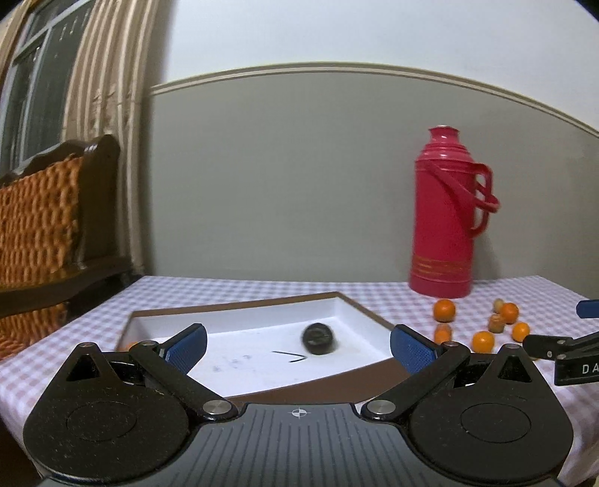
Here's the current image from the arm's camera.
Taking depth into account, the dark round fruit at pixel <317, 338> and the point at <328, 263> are 36.1 centimetres apart.
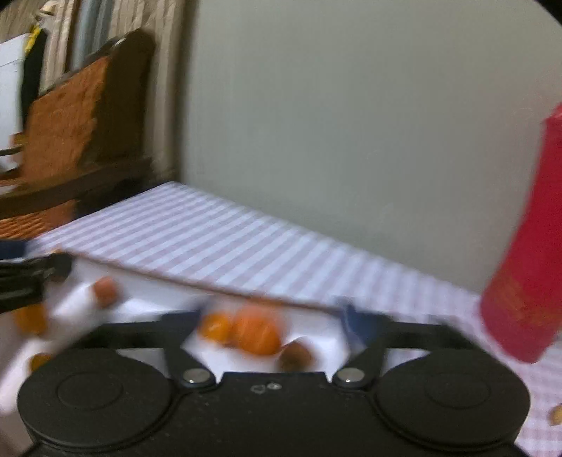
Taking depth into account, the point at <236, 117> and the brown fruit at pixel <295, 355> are 46.3 centimetres apart.
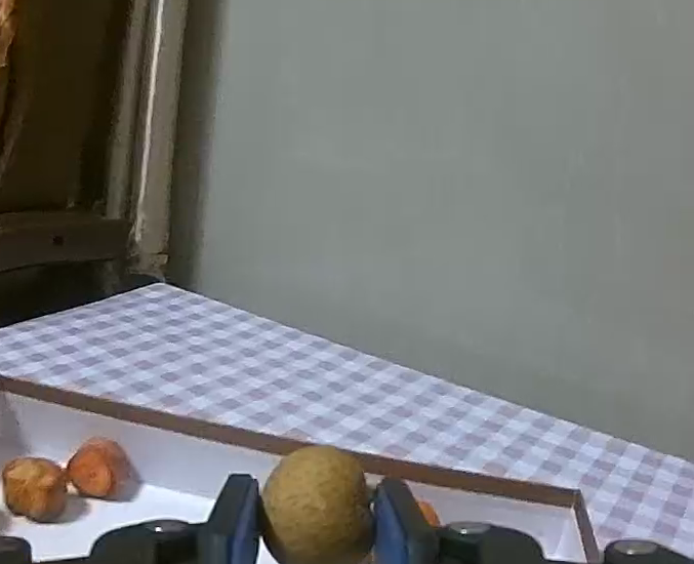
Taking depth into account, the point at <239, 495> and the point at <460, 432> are 41.8 centimetres apart.
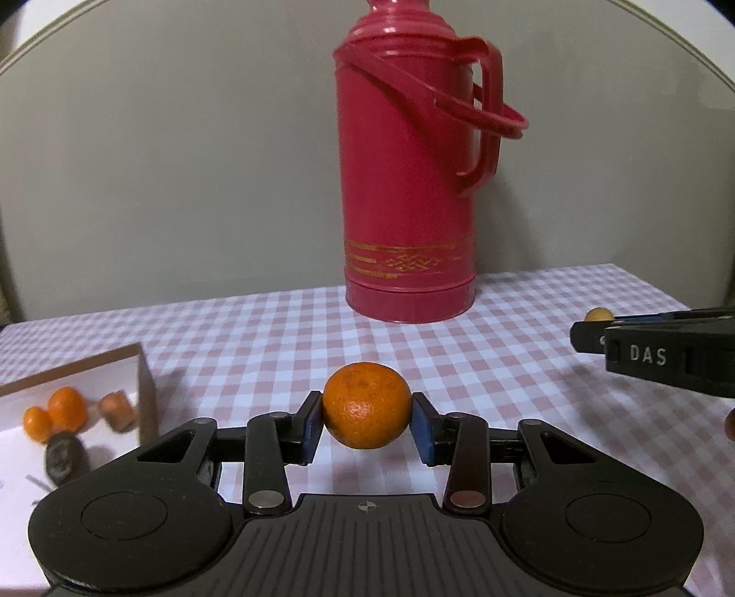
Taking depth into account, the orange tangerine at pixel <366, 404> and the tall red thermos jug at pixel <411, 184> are 22.3 centimetres apart.
